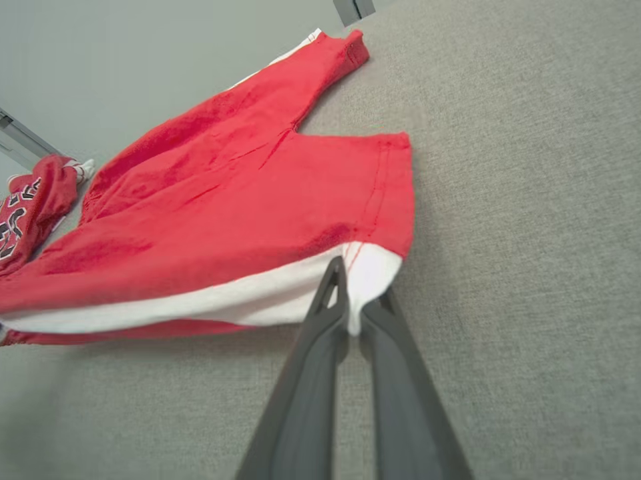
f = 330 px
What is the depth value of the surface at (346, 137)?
From where the picture was taken, the surface at (346, 137) is about 8.8 in away.
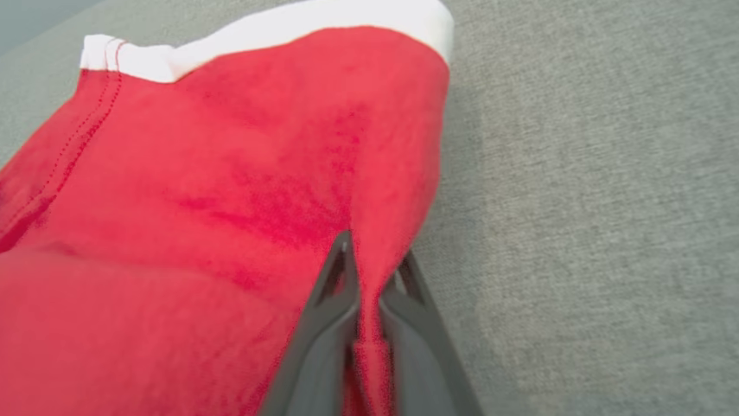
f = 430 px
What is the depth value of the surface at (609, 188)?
From where the picture was taken, the surface at (609, 188) is about 5.2 in away.
